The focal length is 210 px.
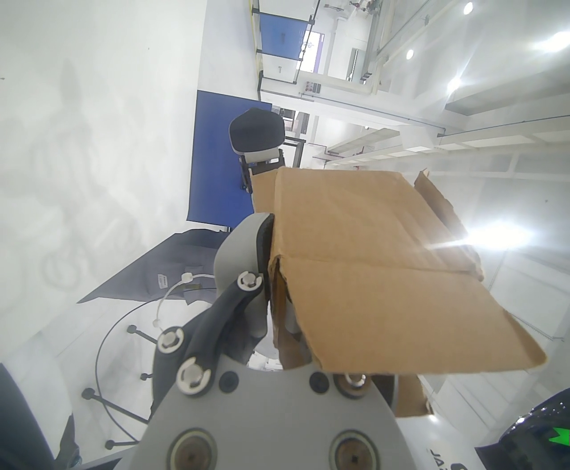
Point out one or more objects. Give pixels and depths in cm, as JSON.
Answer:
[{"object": "carton", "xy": [378, 266], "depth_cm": 8.6}]

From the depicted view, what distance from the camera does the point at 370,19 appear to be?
5208 mm

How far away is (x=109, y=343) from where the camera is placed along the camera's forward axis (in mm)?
1310

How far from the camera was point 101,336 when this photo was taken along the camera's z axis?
1.23m

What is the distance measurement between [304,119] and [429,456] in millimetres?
7655

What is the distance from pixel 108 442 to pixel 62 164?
6.407ft

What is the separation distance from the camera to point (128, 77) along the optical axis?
0.27 metres

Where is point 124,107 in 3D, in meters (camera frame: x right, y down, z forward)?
(-0.209, -0.175, 0.280)

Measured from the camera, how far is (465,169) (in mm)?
5034

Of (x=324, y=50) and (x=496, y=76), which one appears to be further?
(x=324, y=50)

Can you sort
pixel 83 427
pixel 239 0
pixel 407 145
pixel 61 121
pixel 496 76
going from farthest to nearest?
1. pixel 407 145
2. pixel 496 76
3. pixel 239 0
4. pixel 83 427
5. pixel 61 121

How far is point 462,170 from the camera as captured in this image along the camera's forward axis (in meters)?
5.11

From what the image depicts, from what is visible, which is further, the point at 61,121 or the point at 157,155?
the point at 157,155

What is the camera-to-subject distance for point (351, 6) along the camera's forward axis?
502.0 centimetres

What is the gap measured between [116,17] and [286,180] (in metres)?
0.32

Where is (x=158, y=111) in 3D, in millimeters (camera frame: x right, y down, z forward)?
(-209, -219, 366)

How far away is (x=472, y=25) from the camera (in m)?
3.35

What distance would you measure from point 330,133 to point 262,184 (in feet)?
25.90
